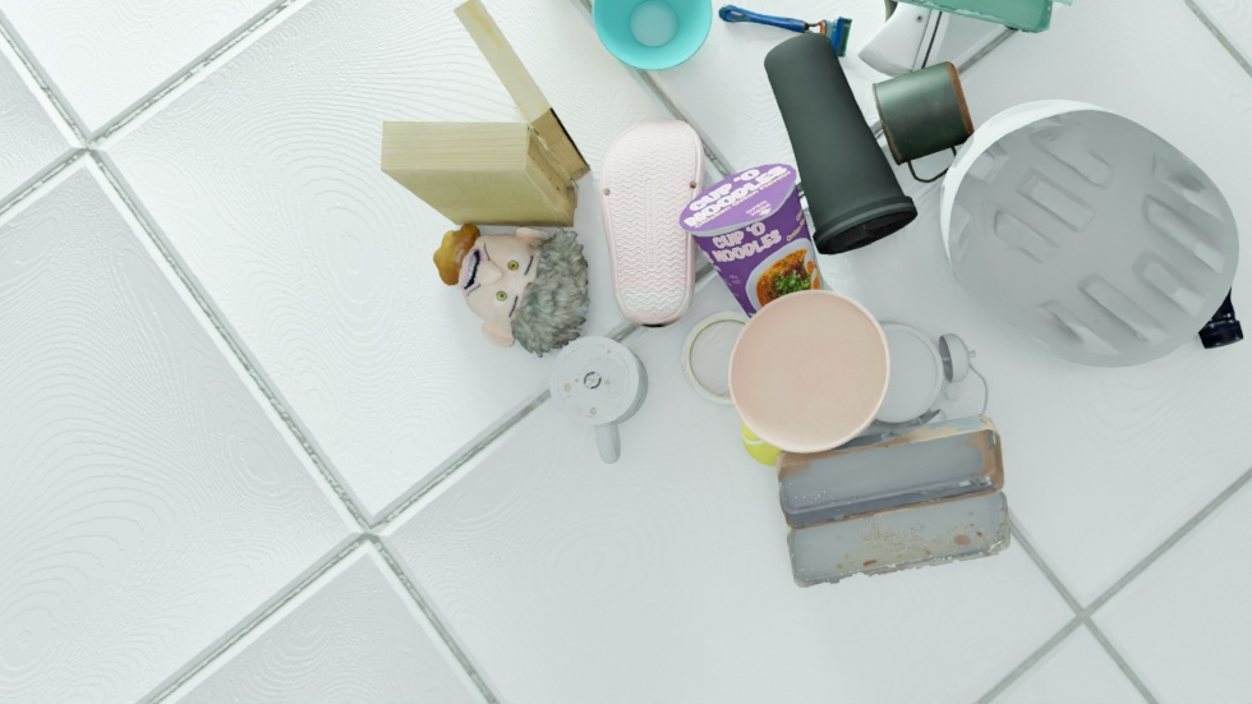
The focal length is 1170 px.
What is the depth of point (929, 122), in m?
1.10
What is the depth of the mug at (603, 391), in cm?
113.1
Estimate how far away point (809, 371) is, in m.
1.05
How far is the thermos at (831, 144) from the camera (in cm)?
117.2
